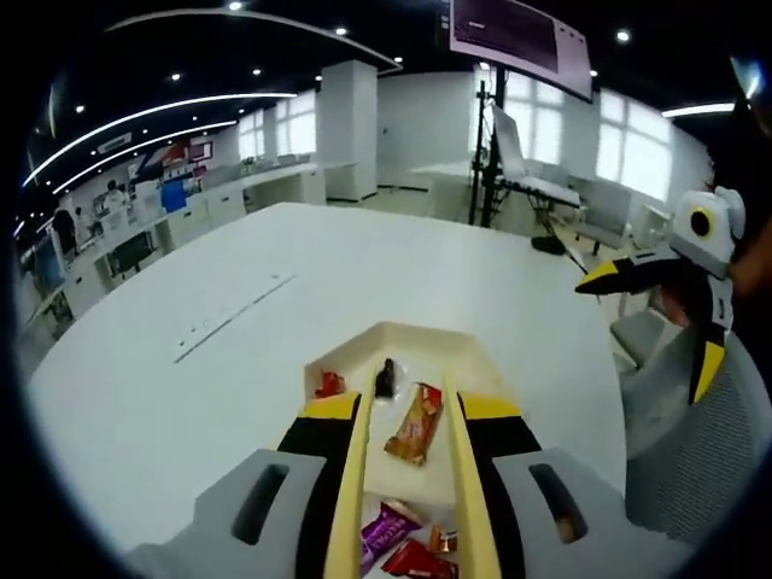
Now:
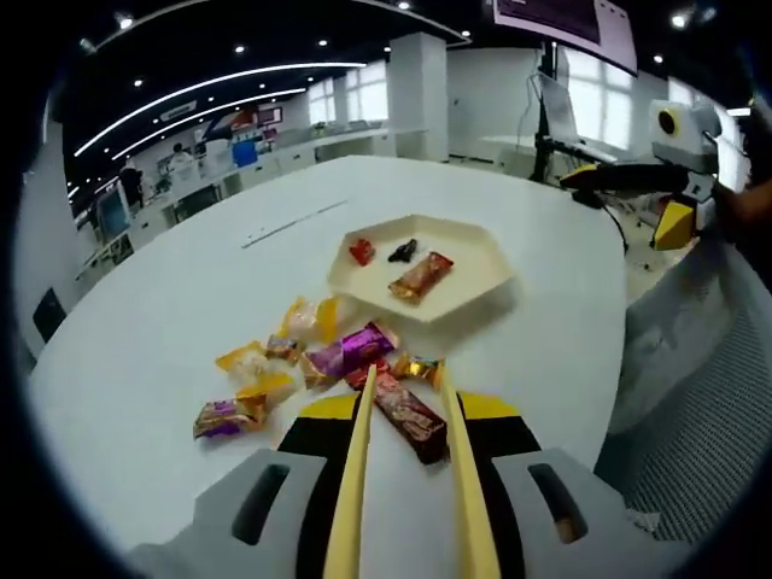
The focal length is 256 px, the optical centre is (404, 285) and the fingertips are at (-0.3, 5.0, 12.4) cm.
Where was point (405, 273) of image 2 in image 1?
[401, 427]
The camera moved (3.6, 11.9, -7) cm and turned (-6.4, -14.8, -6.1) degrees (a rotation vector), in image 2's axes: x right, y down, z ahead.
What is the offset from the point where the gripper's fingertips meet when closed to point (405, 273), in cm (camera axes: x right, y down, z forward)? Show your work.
In image 1: (401, 427)
Lens distortion: too large to triangulate
Depth ≈ 28.3 cm
Right of the camera = (x − centre x) × depth / focal length = (405 − 404) × 28.3 / 256 = 0.1 cm
Down from the camera = (y − centre y) × depth / focal length = (273 − 285) × 28.3 / 256 = -1.3 cm
Offset = (right, down, depth) − fingertips = (0.1, -1.3, 28.3) − (-0.3, 5.0, 12.4) = (0.4, -6.3, 15.9) cm
If I closed now, would that point be between the fingertips? no
